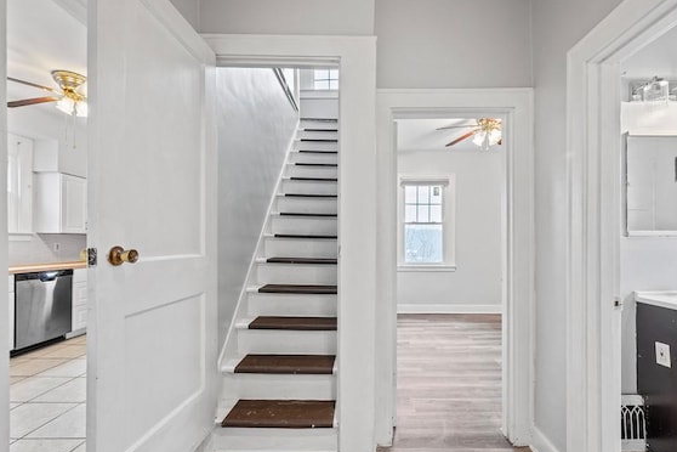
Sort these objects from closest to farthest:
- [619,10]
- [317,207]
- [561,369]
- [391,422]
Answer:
[619,10] < [561,369] < [391,422] < [317,207]

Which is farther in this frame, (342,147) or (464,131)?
(464,131)

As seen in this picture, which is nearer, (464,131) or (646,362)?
(646,362)

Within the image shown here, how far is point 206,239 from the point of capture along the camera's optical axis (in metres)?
1.89

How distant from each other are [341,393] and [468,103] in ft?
5.44

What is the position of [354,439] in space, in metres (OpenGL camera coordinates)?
(0.08, -1.05, -1.94)

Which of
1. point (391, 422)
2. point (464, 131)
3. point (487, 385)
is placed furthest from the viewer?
point (464, 131)

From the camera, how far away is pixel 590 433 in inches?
62.8

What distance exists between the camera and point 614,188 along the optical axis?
160 cm

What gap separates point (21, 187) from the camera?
15.7 feet

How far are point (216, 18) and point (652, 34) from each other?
6.15ft

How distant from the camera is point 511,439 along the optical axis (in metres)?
2.13

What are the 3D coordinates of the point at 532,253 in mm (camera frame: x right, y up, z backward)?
(1064, -151, -2149)

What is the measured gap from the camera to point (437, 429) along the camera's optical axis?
2301mm

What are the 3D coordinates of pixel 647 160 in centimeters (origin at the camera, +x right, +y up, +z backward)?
(184, 38, -231)

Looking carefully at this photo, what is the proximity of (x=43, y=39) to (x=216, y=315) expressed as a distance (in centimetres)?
265

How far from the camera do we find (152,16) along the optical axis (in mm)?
1479

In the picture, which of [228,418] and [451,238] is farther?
[451,238]

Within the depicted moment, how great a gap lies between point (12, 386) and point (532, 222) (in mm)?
3778

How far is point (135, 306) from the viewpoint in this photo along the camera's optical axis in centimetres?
134

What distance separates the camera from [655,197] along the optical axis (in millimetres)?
2284

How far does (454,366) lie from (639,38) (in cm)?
283

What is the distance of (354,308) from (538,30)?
1.74m
